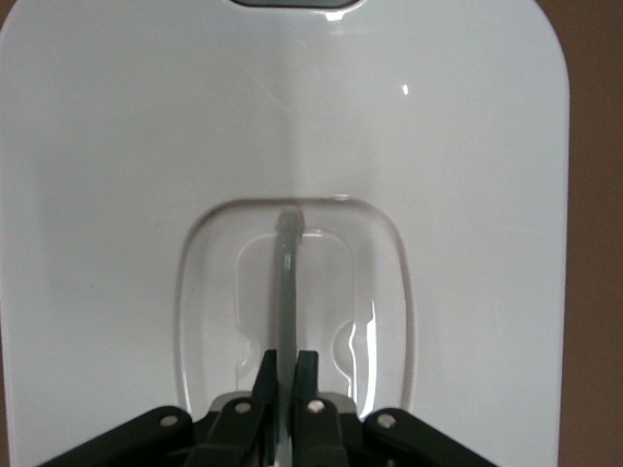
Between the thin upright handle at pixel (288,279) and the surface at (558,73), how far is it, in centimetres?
14.9 centimetres

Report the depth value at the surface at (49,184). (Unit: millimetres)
180 millimetres

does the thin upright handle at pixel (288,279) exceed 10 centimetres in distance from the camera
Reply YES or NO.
YES

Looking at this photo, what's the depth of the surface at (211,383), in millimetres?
192 millimetres

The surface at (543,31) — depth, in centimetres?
18.2 centimetres

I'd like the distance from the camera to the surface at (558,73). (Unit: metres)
0.183 metres

